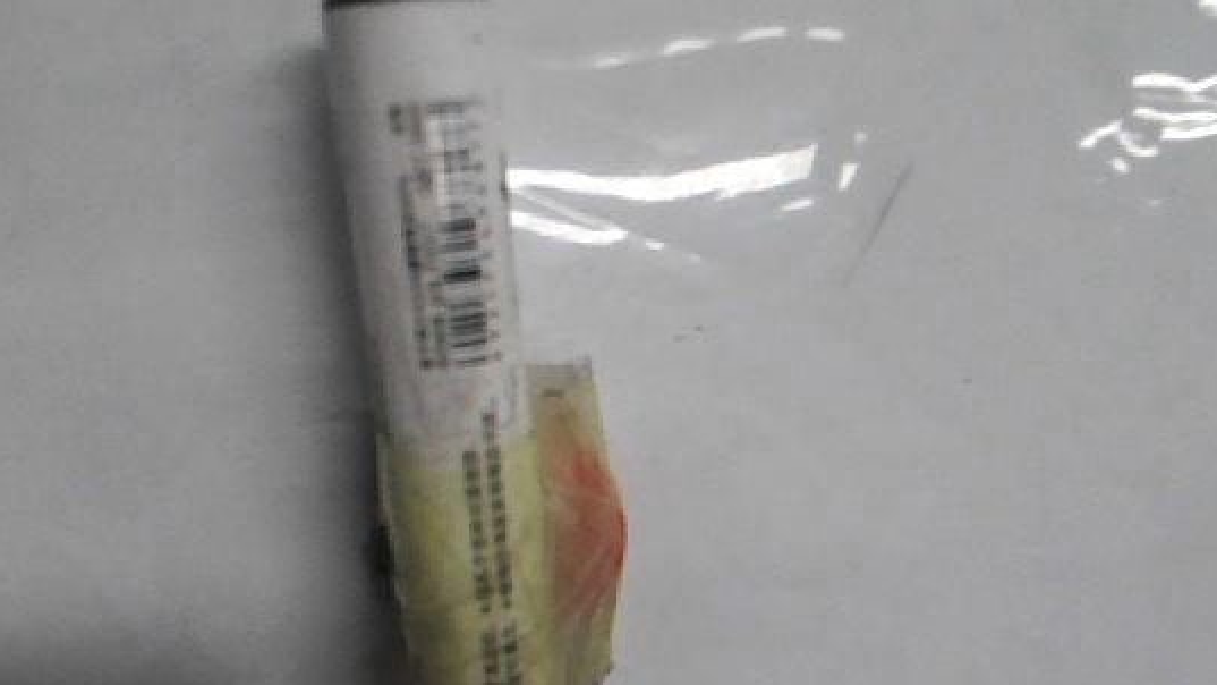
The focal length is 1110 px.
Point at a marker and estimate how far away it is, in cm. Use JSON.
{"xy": [413, 66], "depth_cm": 10.1}
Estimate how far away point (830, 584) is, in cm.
15.9
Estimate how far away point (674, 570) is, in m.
0.154
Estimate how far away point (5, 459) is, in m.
0.136
